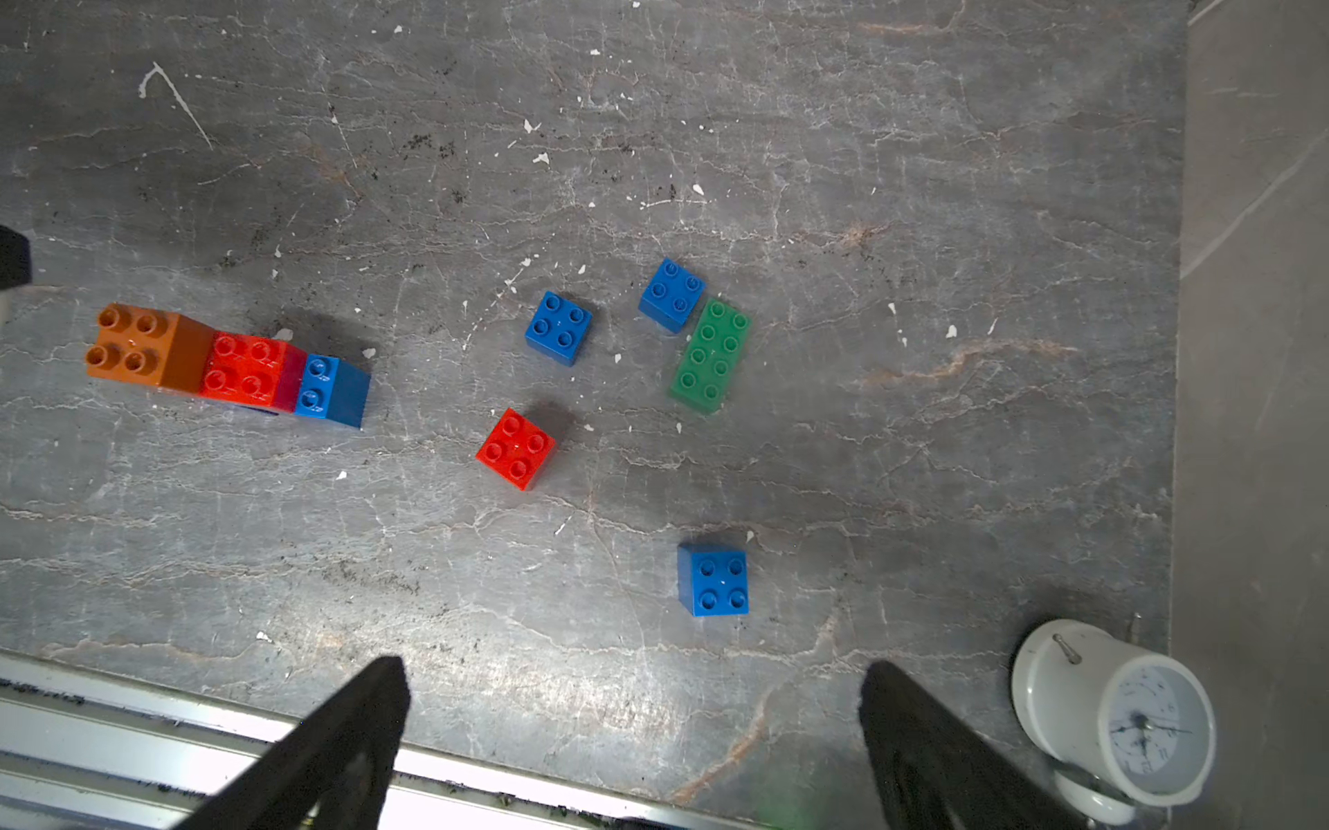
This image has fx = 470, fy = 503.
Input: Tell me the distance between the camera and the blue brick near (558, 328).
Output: 29 cm
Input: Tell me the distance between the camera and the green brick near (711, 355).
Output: 30 cm
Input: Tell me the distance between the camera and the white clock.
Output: 26 cm
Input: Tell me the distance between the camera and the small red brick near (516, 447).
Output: 26 cm
